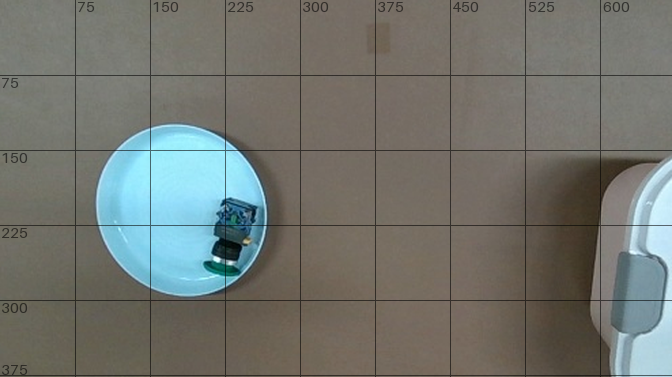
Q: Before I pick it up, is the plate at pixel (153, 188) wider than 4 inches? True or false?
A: True
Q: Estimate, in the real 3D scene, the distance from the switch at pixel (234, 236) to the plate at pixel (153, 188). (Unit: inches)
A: 4.5 inches
